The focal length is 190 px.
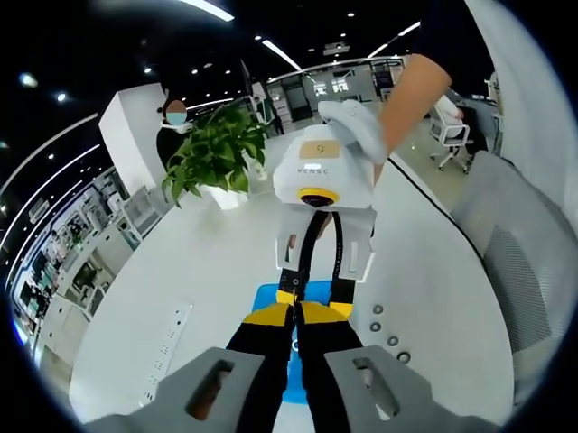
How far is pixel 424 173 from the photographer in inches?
70.31

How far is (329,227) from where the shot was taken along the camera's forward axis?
416mm

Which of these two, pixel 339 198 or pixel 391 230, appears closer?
pixel 339 198

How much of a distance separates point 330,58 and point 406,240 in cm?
609.5

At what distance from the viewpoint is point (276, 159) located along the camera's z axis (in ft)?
3.23

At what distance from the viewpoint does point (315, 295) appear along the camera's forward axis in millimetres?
262

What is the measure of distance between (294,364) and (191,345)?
0.666 feet

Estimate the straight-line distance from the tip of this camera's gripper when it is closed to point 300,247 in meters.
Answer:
0.07

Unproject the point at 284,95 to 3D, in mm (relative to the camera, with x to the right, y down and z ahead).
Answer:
(-229, -3710, 4941)

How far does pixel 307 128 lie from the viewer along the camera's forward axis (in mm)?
122

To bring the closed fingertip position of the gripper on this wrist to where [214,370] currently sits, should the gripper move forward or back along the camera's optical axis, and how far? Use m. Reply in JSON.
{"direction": "back", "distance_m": 0.072}

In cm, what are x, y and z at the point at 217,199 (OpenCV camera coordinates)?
(-27.2, -6.3, 65.1)

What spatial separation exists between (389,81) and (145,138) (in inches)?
241.59

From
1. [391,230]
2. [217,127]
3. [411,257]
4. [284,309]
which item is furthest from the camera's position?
[217,127]

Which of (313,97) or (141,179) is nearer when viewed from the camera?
(141,179)

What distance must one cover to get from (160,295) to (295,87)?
6.05m

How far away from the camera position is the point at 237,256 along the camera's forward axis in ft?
1.42

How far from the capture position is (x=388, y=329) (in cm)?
20.2

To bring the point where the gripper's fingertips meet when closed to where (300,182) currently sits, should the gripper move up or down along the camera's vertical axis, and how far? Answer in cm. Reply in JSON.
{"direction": "up", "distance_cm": 7.9}

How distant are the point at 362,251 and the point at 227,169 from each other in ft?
1.59

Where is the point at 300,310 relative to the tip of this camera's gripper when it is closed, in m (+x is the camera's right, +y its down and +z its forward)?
(0.001, -0.004, -0.014)

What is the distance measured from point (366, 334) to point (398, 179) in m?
0.44

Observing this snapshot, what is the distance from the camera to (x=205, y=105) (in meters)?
4.18

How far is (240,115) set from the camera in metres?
0.53

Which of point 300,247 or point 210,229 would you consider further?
point 210,229

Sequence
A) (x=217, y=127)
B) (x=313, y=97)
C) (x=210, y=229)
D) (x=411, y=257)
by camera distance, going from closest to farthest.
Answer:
(x=411, y=257), (x=217, y=127), (x=210, y=229), (x=313, y=97)

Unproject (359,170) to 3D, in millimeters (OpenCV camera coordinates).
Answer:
(43, -30, 114)
